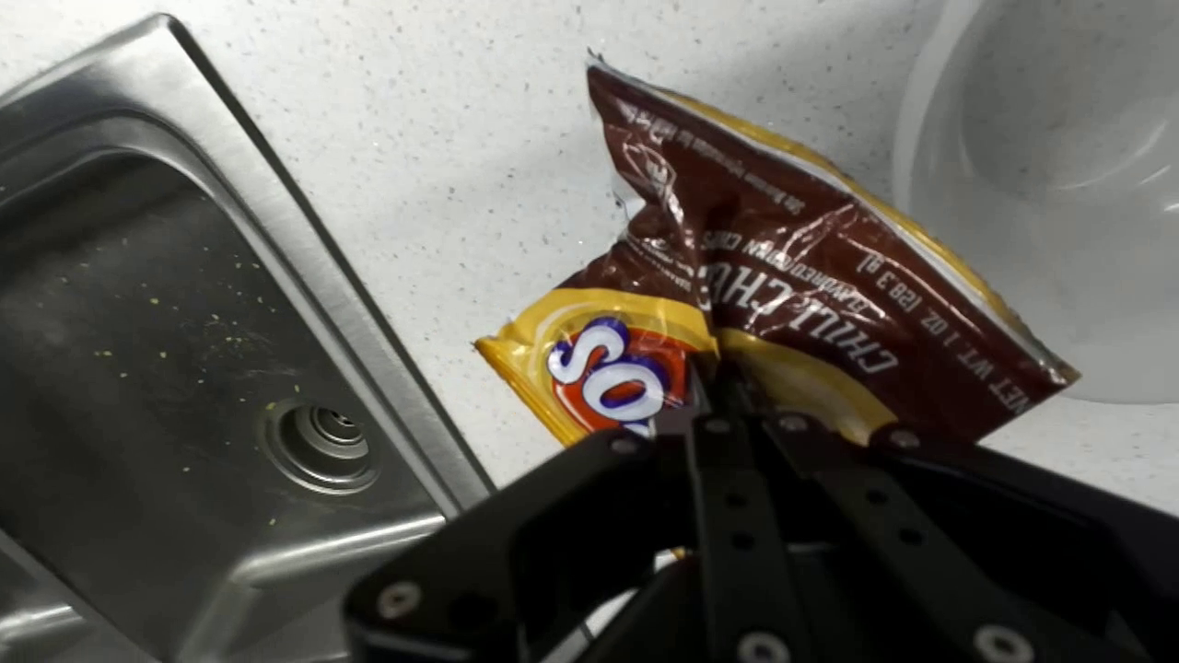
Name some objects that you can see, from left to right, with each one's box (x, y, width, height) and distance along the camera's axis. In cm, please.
stainless steel sink: [0, 17, 490, 644], 62.1 cm
white plastic bowl: [893, 0, 286, 403], 29.2 cm

